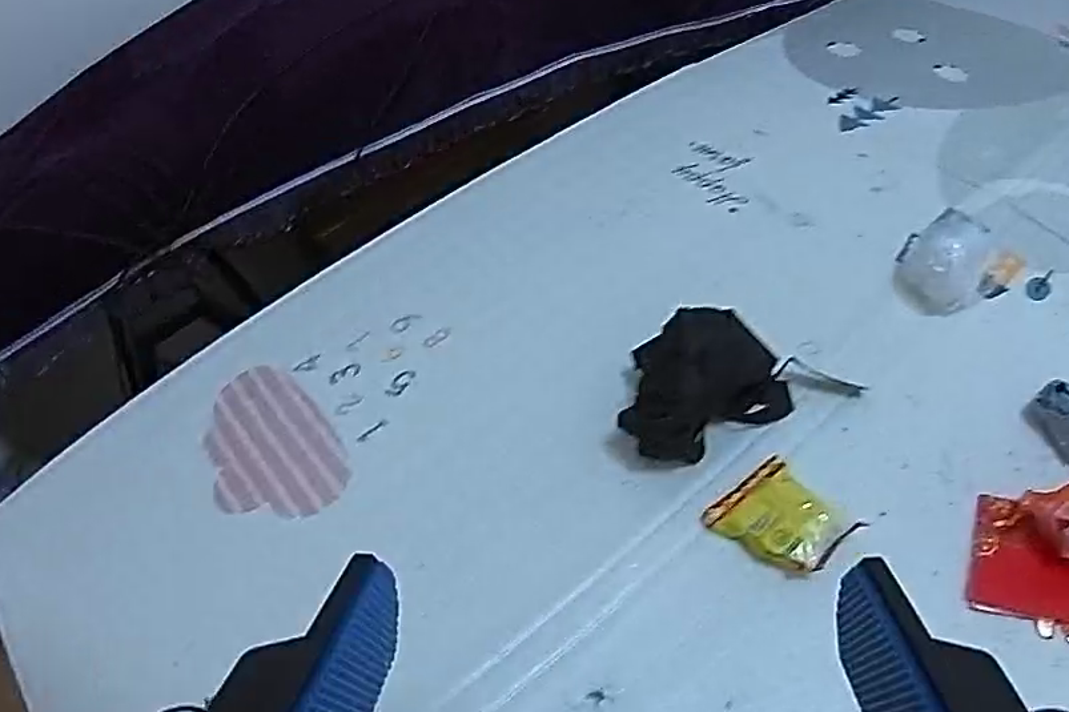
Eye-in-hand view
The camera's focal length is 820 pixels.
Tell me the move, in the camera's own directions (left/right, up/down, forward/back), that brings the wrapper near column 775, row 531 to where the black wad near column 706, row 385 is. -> Left by 4.0cm; up by 8.8cm; forward by 3.2cm
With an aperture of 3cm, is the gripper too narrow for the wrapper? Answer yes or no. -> Yes
